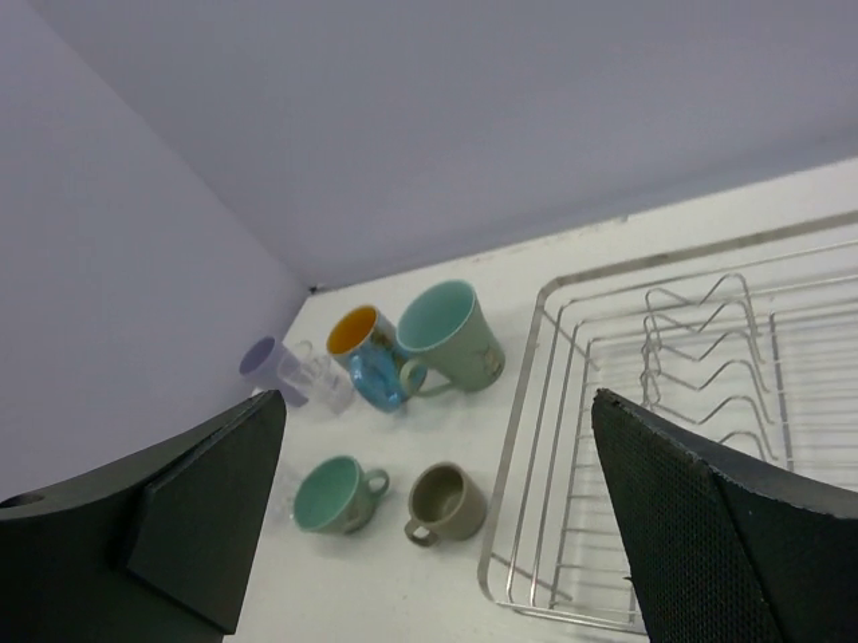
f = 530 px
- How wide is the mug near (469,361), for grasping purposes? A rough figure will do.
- 4 in
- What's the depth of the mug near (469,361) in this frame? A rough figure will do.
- 23 in
